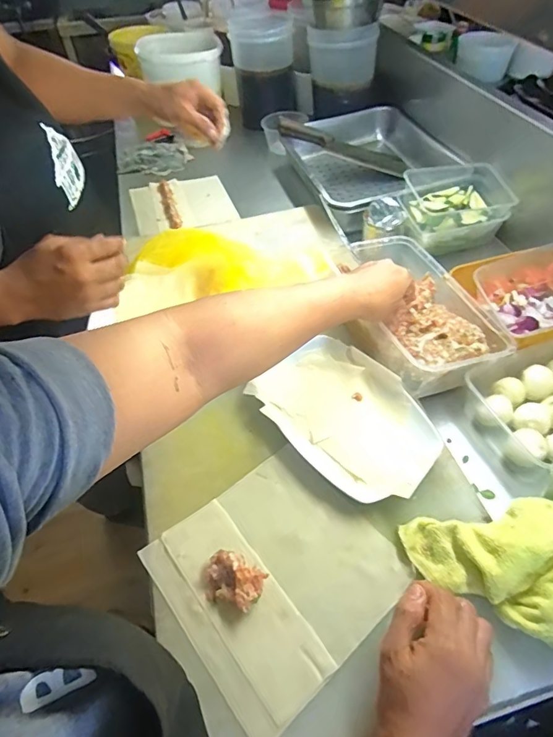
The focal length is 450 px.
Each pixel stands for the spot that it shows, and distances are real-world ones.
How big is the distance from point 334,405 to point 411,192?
0.472 meters

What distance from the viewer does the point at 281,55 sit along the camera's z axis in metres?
1.160

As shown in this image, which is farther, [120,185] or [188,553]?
[120,185]

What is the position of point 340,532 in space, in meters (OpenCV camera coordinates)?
(0.069, 0.175, 0.478)

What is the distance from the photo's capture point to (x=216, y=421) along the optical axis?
22.23 inches

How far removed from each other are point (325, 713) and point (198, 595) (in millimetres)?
151

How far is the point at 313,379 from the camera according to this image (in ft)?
1.925

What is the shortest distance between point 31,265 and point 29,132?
19.4 centimetres

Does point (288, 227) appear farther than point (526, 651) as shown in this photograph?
Yes

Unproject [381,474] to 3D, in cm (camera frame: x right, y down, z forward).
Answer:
(11.7, 11.9, 49.9)

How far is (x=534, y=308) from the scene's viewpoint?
0.626 metres

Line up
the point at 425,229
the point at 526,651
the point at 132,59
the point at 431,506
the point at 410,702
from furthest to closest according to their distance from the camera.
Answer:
the point at 132,59 > the point at 425,229 > the point at 431,506 > the point at 526,651 > the point at 410,702

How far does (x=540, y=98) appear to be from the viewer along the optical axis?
3.622 ft

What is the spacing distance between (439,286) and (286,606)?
47.1 cm

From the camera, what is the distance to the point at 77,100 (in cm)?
72.4

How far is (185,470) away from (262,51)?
112.9 cm

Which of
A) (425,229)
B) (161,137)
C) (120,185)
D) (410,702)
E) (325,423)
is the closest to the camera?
(410,702)

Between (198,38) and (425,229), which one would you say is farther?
(198,38)

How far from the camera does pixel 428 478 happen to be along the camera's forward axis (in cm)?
52.4

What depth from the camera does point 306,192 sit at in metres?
1.148

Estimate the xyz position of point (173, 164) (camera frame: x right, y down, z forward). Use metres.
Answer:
(-0.255, -0.506, 1.104)

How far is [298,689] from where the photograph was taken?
390 mm

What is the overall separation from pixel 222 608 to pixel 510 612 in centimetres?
26.5
